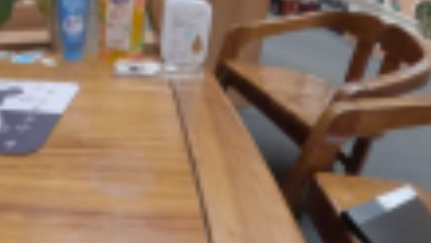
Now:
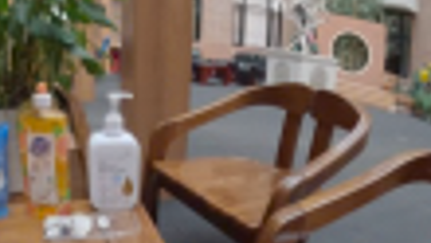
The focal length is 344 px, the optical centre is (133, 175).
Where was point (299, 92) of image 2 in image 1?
[372, 23]
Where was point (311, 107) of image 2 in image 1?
[381, 40]
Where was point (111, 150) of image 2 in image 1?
[185, 8]
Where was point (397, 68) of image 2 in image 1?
out of view
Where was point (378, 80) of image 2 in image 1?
out of view
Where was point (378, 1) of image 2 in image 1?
out of view
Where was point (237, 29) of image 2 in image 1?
out of view
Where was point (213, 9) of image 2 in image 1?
out of view
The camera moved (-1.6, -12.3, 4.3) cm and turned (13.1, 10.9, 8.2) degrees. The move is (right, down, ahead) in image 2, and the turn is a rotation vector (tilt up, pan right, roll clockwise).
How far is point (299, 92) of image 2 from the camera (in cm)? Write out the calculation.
In image 1: (372, 23)
Lens distortion: too large to triangulate
Depth by eye ≈ 126.3 cm
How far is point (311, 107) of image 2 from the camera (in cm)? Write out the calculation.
In image 1: (381, 40)
Lens distortion: too large to triangulate
Depth by eye ≈ 122.3 cm
